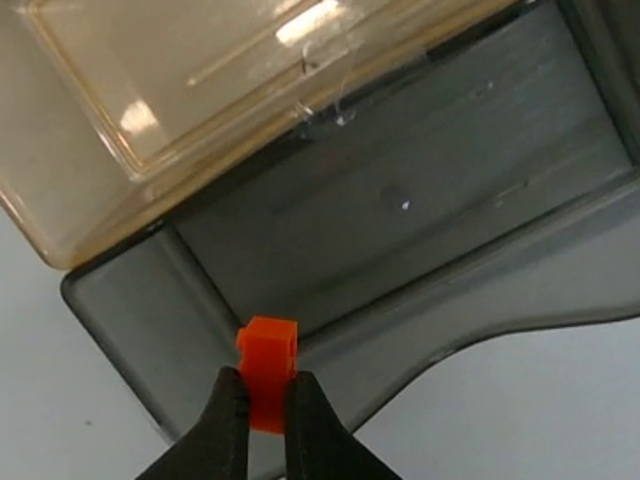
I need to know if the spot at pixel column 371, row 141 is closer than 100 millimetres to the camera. No.
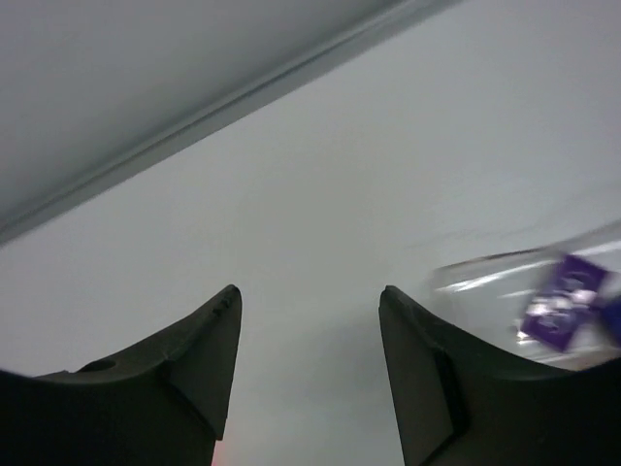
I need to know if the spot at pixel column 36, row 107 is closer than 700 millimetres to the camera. Yes.
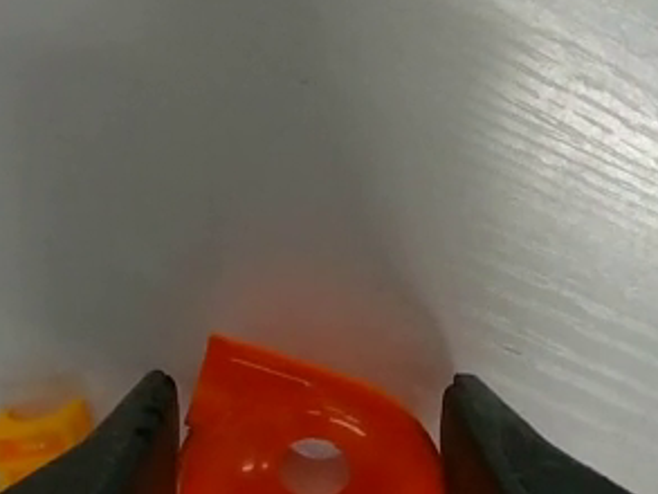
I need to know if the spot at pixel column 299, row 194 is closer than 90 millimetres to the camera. No.
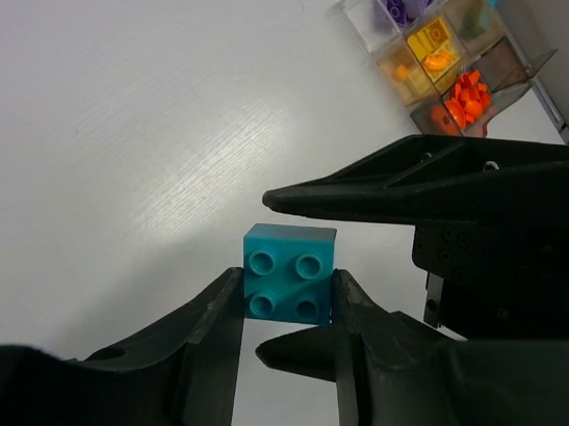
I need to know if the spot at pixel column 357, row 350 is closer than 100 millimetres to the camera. Yes.
